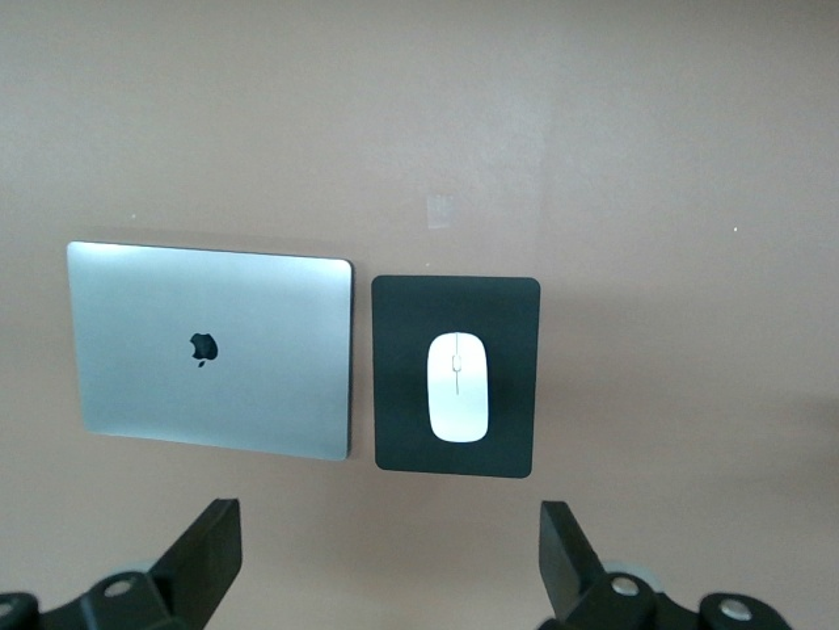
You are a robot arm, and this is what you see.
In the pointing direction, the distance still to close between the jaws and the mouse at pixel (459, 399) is 33.5 cm.
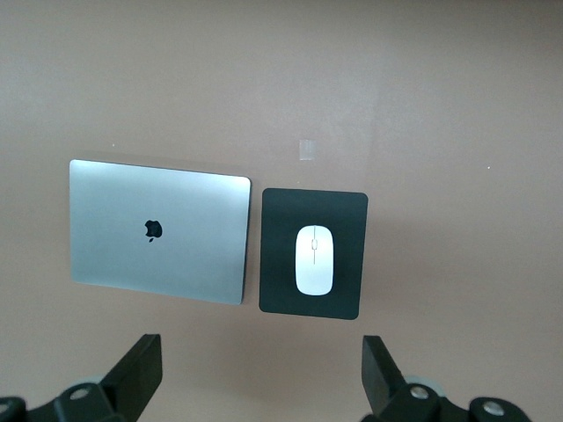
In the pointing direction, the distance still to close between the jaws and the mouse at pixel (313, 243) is 36.8 cm.
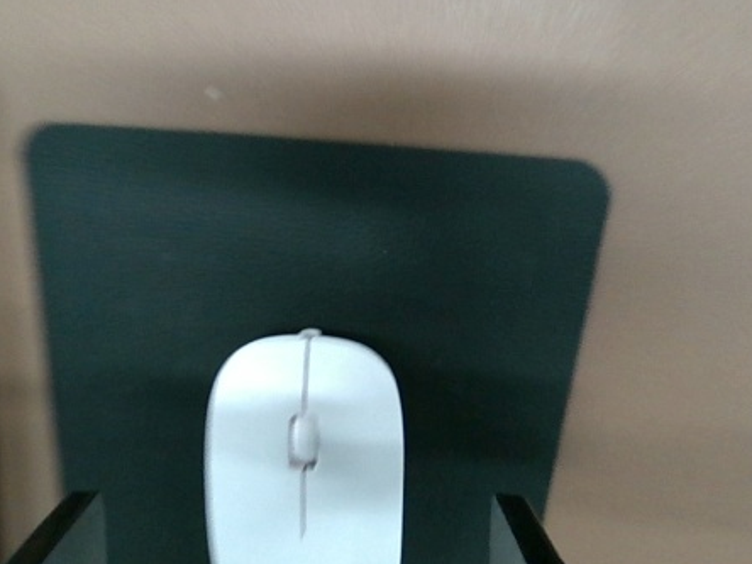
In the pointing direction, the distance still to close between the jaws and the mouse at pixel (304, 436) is 3.5 cm.
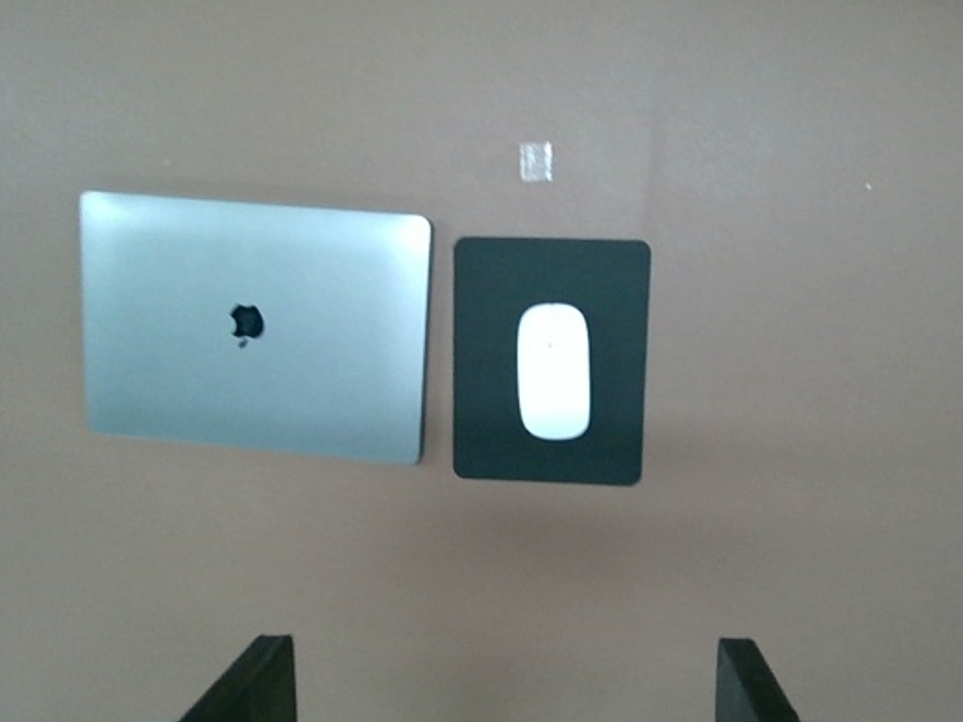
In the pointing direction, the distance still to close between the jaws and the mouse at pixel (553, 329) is 43.9 cm.
